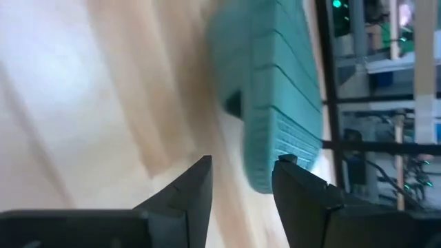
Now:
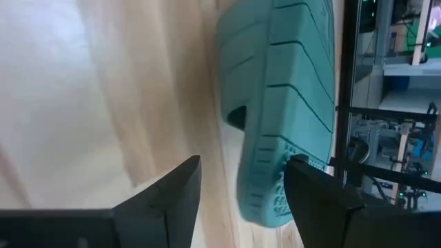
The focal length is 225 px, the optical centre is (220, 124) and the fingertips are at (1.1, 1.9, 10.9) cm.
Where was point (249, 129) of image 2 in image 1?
[246, 113]
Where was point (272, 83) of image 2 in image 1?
[258, 65]
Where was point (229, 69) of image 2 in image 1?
[223, 64]
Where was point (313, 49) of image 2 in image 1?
[290, 40]
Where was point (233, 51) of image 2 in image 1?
[223, 48]
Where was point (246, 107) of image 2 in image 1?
[240, 91]
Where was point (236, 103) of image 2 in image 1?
[231, 89]
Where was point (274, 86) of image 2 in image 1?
[261, 68]
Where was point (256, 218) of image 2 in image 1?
[265, 188]
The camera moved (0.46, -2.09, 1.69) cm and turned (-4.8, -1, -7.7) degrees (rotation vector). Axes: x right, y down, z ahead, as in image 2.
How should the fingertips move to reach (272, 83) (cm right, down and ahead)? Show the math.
Same point in image 1: (258, 65)
Lens distortion: small
Without the rotation = (258, 65) rotated by (4.8, 1, 7.7) degrees = (272, 50)
Disparity in y = 50 - 83 = -33 px
Pixels from centre = 50 - 124 = -74 px
Depth = (focal length * move down - pixels from centre * move ahead) / disparity = (225 * (-2.09) - (-74) * 1.69) / (-33) = (-470.25 - (-125.06)) / (-33) = -345.19 / (-33) = 10.5 cm
Right of the camera = (x - centre x) * depth / focal length = (272 - 220) * 10.5 / 225 = 2.4 cm
Down from the camera = (y - centre y) * depth / focal length = (83 - 124) * 10.5 / 225 = -1.9 cm
Offset = (right, down, depth) - fingertips = (2.4, -1.9, 10.5) - (1.1, 1.9, 10.9) = (1.3, -3.8, -0.4) cm
Would the fingertips close on that exact spot? no
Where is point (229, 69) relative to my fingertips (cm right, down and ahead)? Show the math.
Same point in image 1: (223, 64)
Lens distortion: small
Without the rotation = (223, 64) rotated by (4.8, 1, 7.7) degrees = (237, 45)
Disparity in y = 45 - 69 = -24 px
Pixels from centre = 45 - 124 = -79 px
Depth = (focal length * move down - pixels from centre * move ahead) / disparity = (225 * (-2.09) - (-79) * 1.69) / (-24) = (-470.25 - (-133.51)) / (-24) = -336.74 / (-24) = 14.0 cm
Right of the camera = (x - centre x) * depth / focal length = (229 - 220) * 14.0 / 225 = 0.6 cm
Down from the camera = (y - centre y) * depth / focal length = (69 - 124) * 14.0 / 225 = -3.4 cm
Offset = (right, down, depth) - fingertips = (0.6, -3.4, 14.0) - (1.1, 1.9, 10.9) = (-0.5, -5.3, 3.1) cm
Would the fingertips close on that exact spot? no
